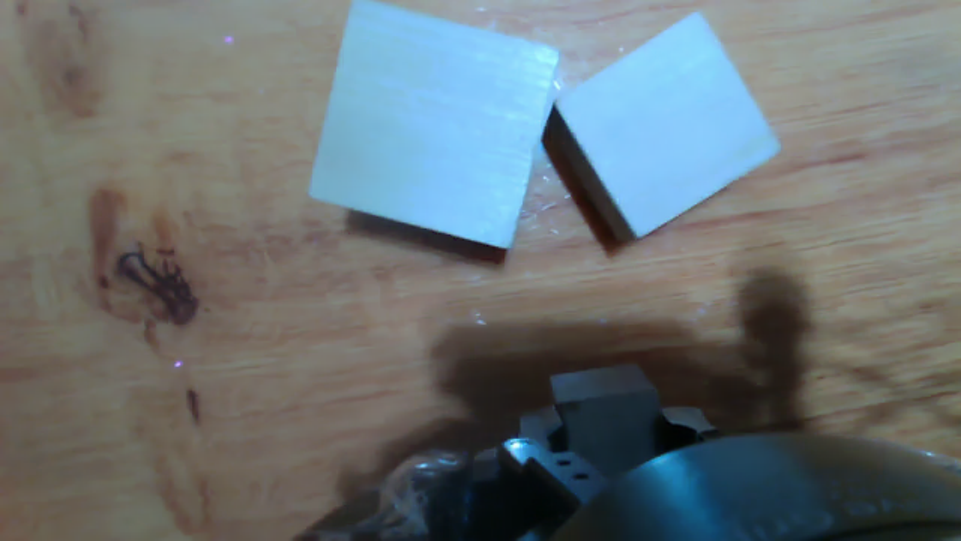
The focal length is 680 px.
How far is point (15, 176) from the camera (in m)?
0.253
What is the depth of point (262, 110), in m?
0.251
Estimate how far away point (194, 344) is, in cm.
25.7
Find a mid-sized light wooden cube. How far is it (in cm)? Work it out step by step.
Pixel: (442, 92)
Opposite edges: (331, 97), (533, 149)
Apparent size = sqrt((533 - 331)^2 + (149 - 97)^2) = 209 px
Real size ≈ 5.9 cm
Distance from the camera = focal length * real size / apparent size = 680 * 5.9 / 209 = 19.2 cm
